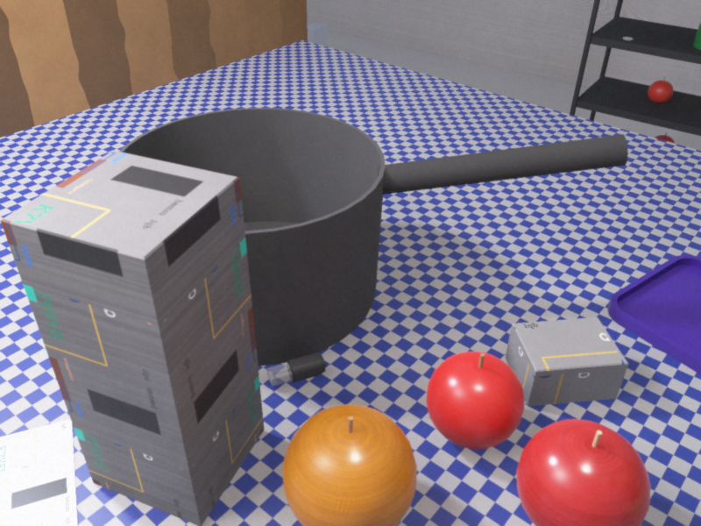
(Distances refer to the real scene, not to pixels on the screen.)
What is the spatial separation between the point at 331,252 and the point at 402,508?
17.0cm

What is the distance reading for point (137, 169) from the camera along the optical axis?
315mm

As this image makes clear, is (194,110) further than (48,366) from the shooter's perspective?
Yes

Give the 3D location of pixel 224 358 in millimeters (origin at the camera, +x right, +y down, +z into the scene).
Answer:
(-66, 50, 340)

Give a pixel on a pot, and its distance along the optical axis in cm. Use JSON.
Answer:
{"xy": [319, 179], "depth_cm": 57.8}

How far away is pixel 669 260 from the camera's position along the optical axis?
0.560 meters

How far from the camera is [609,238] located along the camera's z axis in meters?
0.606

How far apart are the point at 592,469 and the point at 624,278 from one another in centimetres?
27.5

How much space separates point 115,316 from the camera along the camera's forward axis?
0.928 feet

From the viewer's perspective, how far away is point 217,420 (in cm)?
34.9

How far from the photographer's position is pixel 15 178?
0.689 metres

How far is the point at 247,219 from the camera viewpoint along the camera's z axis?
61.3 centimetres

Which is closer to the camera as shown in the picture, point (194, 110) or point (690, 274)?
point (690, 274)

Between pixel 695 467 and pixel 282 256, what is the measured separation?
0.286 m

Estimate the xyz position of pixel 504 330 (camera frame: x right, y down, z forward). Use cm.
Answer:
(11.8, 5.2, 49.9)

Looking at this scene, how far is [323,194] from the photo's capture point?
584 millimetres

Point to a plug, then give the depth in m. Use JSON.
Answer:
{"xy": [297, 369], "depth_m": 0.444}

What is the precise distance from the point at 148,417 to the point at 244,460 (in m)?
0.098

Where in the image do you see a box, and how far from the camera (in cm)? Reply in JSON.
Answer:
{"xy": [565, 361], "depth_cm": 42.3}
